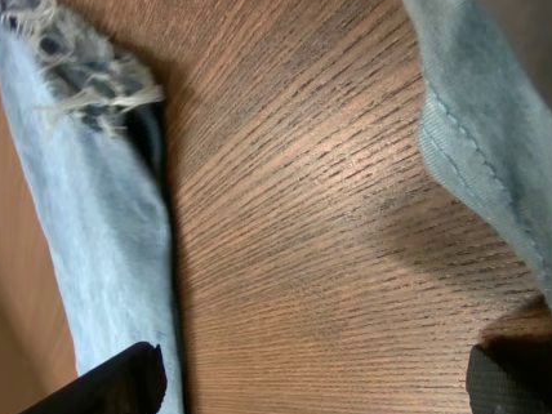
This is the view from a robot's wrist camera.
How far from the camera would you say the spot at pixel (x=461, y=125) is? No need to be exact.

7 cm

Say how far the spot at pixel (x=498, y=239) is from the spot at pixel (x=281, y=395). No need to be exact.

12 cm

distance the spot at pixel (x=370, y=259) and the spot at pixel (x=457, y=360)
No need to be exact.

3 cm

